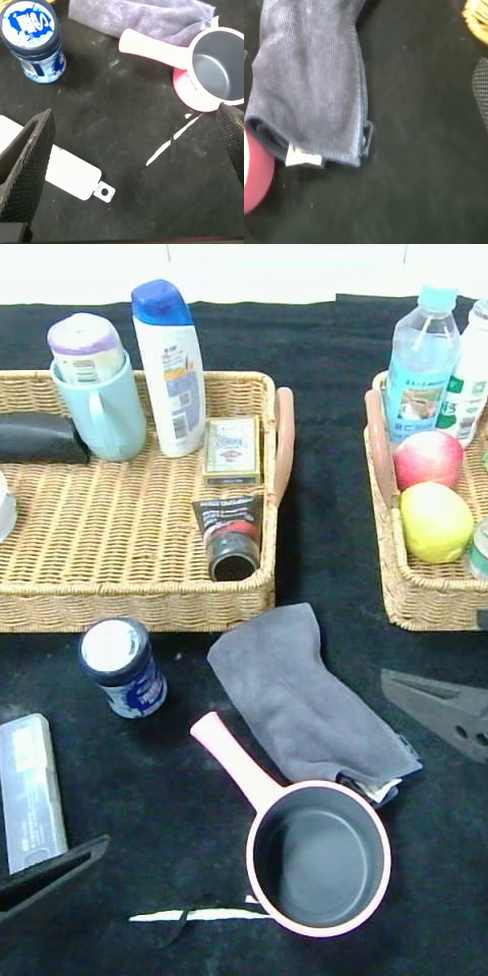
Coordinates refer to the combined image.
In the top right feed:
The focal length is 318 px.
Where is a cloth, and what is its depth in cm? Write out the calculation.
Position in the image: (316, 50)
Edges: (259, 47), (362, 52)
Apparent span = sqrt((362 - 259)^2 + (52 - 47)^2) = 103 px
Physical span: about 7.9 cm
Depth = focal length * physical span / apparent span = 318 * 7.9 / 103 = 24.4 cm
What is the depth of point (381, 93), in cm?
24.3
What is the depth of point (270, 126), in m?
0.22
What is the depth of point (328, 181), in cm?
23.4
